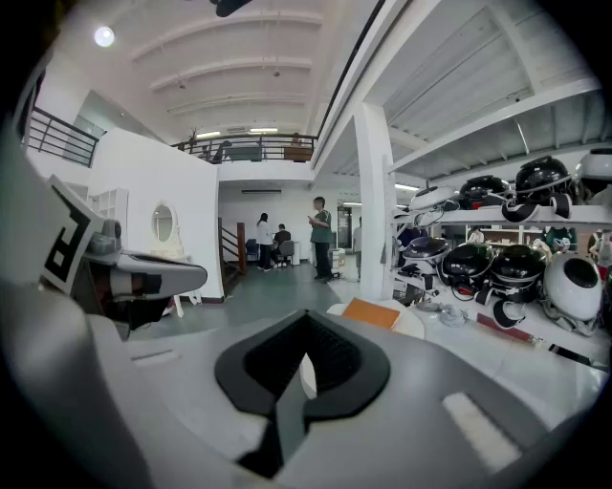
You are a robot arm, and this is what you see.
Any white pillar in view? True or false?
true
Find any seat and give the pixel.
[413, 324]
Estimate how far from the lens the spot at pixel [256, 168] is.
about 10.2ft
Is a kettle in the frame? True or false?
false
